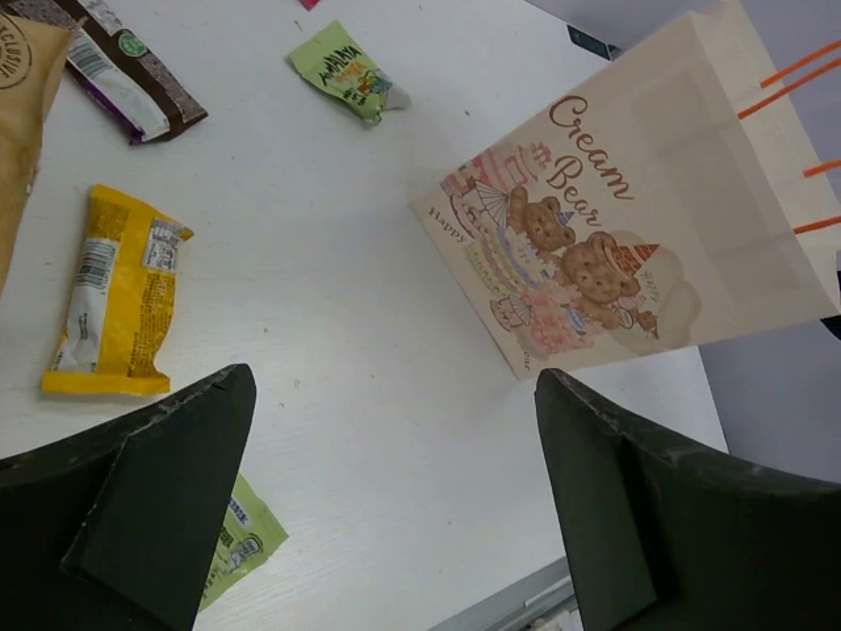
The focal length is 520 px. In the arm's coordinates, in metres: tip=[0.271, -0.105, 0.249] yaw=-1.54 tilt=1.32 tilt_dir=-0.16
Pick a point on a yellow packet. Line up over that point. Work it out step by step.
Yellow packet: at (121, 309)
Spot straight below the gripper: (184, 455)
Error right in the picture ≈ -0.054 m
Error up in the picture ≈ 0.079 m
Picture right, in the arm's axes = (cos(yaw), sin(yaw)) = (cos(-1.54), sin(-1.54)) = (0.031, -1.000)
Picture up, in the arm's axes = (-sin(yaw), cos(yaw)) = (1.000, 0.031)
Move = error right × picture right + error up × picture up = -0.054 × (0.031, -1.000) + 0.079 × (1.000, 0.031) = (0.077, 0.056) m
Goal = tip + move = (0.271, -0.105) + (0.077, 0.056) = (0.348, -0.049) m
Distance to move = √(0.077² + 0.056²) = 0.095 m
Lined up before the move (within 0.02 m)? 0.095 ≥ 0.02, so no
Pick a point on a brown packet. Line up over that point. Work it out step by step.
Brown packet: at (33, 49)
Spot straight below the gripper: (184, 455)
Error right in the picture ≈ -0.122 m
Error up in the picture ≈ 0.182 m
Picture right, in the arm's axes = (cos(yaw), sin(yaw)) = (cos(-1.54), sin(-1.54)) = (0.031, -1.000)
Picture up, in the arm's axes = (-sin(yaw), cos(yaw)) = (1.000, 0.031)
Move = error right × picture right + error up × picture up = -0.122 × (0.031, -1.000) + 0.182 × (1.000, 0.031) = (0.178, 0.128) m
Goal = tip + move = (0.271, -0.105) + (0.178, 0.128) = (0.449, 0.023) m
Distance to move = √(0.178² + 0.128²) = 0.219 m
Lined up before the move (within 0.02 m)? 0.219 ≥ 0.02, so no
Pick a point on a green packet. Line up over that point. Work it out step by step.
Green packet: at (331, 59)
Spot straight below the gripper: (184, 455)
Error right in the picture ≈ 0.068 m
Error up in the picture ≈ 0.360 m
Picture right, in the arm's axes = (cos(yaw), sin(yaw)) = (cos(-1.54), sin(-1.54)) = (0.031, -1.000)
Picture up, in the arm's axes = (-sin(yaw), cos(yaw)) = (1.000, 0.031)
Move = error right × picture right + error up × picture up = 0.068 × (0.031, -1.000) + 0.360 × (1.000, 0.031) = (0.362, -0.057) m
Goal = tip + move = (0.271, -0.105) + (0.362, -0.057) = (0.633, -0.162) m
Distance to move = √(0.362² + (-0.057)²) = 0.366 m
Lined up before the move (within 0.02 m)? 0.366 ≥ 0.02, so no
